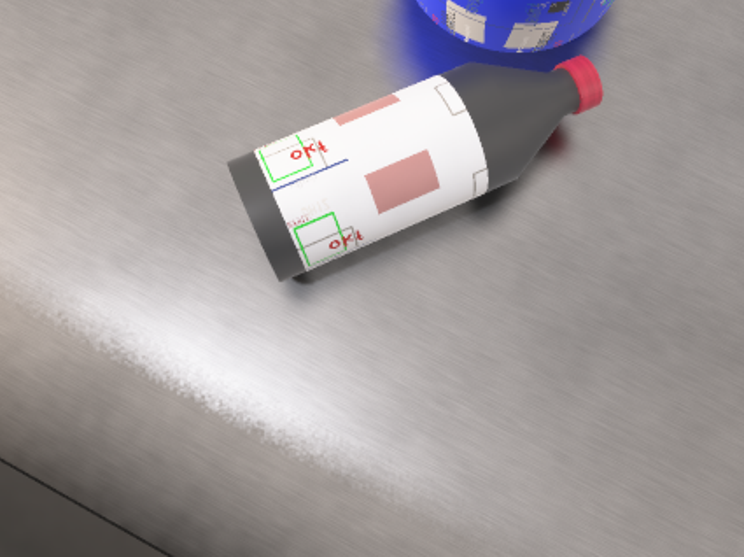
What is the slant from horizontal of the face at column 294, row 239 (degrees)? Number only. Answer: 47
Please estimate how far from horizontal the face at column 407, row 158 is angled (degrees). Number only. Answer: 21
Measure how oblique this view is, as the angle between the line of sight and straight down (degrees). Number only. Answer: 14
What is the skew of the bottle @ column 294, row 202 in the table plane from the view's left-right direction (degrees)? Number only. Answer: 24
